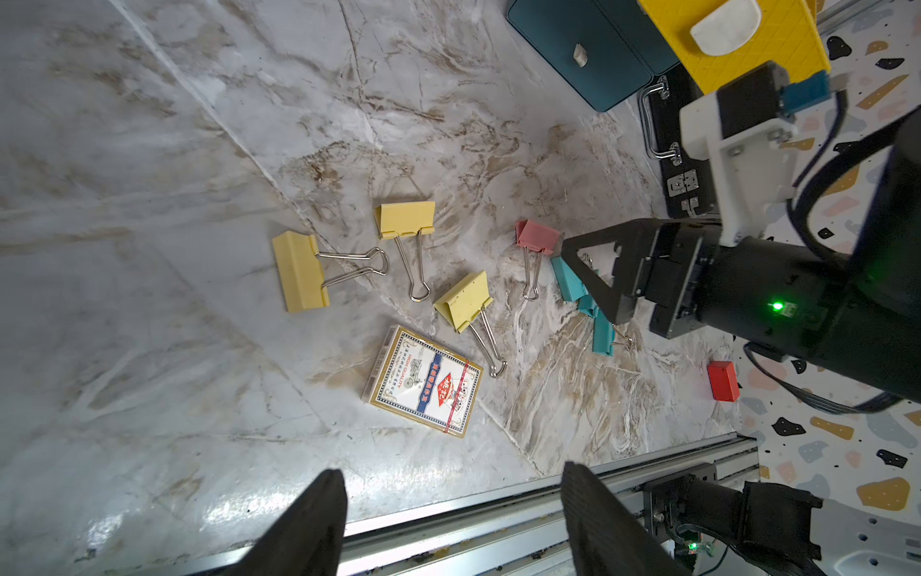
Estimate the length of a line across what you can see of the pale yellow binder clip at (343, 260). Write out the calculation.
True span ≈ 7.8 cm
Edge pixels: (279, 275), (383, 251)
Span in the image = sqrt((383 - 279)^2 + (275 - 251)^2) = 107 px
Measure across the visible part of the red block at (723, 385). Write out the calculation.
True span ≈ 6.6 cm
Edge pixels: (719, 361), (727, 401)
Span in the image = sqrt((727 - 719)^2 + (401 - 361)^2) = 41 px
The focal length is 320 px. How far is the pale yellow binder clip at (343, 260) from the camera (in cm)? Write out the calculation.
Depth = focal length * true span / span in the image = 320 * 7.8 / 107 = 23.3 cm
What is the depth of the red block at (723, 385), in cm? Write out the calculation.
Depth = focal length * true span / span in the image = 320 * 6.6 / 41 = 51.5 cm
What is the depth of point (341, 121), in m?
0.259
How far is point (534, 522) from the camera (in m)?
0.326
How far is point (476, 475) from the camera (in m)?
0.294
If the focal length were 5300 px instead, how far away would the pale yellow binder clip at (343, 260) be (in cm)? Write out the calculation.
Depth = focal length * true span / span in the image = 5300 * 7.8 / 107 = 386.4 cm
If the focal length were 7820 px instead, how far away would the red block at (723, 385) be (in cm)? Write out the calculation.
Depth = focal length * true span / span in the image = 7820 * 6.6 / 41 = 1258.8 cm
